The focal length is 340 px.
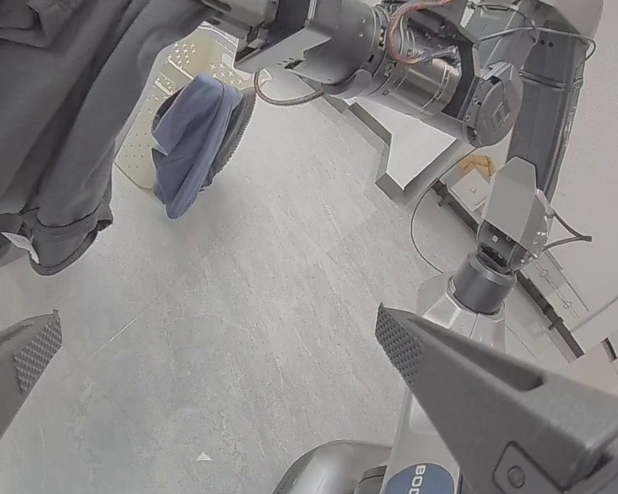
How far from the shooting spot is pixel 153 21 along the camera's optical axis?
12.5cm

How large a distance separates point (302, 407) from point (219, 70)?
0.95 m

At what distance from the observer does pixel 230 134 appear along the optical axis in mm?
807

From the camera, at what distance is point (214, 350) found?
71.6cm

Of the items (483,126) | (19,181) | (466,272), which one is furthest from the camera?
(466,272)

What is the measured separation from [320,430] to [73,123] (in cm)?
83.5

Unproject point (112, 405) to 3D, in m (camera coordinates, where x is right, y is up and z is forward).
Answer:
(-0.310, -0.293, 0.511)

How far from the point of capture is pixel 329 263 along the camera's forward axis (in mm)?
1197

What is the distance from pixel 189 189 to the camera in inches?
28.28

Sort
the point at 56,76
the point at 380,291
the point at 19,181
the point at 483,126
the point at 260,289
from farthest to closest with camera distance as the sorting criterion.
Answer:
the point at 380,291 → the point at 260,289 → the point at 483,126 → the point at 19,181 → the point at 56,76

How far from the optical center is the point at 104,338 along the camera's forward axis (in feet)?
1.82

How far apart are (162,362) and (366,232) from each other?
1085mm

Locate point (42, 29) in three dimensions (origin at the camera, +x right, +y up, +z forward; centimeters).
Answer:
(-12.0, 9.6, 9.9)

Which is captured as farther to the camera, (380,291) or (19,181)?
(380,291)

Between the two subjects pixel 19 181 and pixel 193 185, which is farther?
pixel 193 185

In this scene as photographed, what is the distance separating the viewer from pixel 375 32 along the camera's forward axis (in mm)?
172

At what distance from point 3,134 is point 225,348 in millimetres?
687

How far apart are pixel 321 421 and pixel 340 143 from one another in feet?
5.27

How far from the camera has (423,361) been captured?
95mm

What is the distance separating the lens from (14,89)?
103mm

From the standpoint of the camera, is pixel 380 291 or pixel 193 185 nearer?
pixel 193 185

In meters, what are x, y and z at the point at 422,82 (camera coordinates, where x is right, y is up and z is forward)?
(0.080, 0.102, 0.207)

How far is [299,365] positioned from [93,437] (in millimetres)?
502
